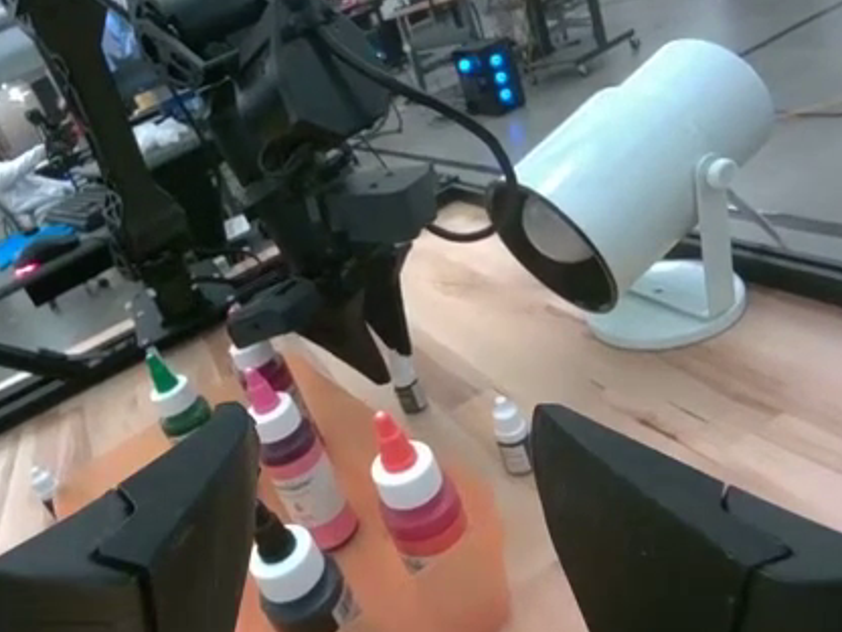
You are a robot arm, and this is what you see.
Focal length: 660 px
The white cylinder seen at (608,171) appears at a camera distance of 37.4 cm.
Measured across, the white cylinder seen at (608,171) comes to 9.8 cm.
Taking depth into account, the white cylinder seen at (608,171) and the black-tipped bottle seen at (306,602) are 28.3 cm apart.
